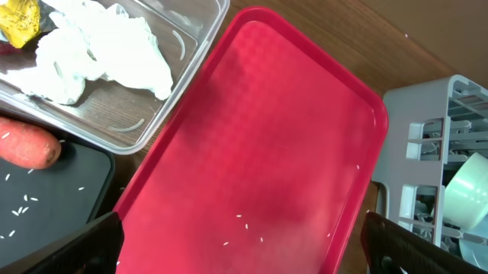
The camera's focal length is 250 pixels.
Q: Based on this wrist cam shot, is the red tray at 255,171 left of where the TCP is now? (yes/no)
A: No
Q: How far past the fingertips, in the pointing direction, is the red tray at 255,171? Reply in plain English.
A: 20.7 cm from the fingertips.
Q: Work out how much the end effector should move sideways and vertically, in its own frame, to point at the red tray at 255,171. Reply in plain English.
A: You'd move 1.4 cm to the right and 11.5 cm down.
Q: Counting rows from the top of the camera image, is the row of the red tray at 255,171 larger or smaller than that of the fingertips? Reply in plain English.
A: The row number is smaller for the red tray at 255,171.
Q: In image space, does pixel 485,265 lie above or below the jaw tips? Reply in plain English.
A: In the photo, pixel 485,265 is below the jaw tips.
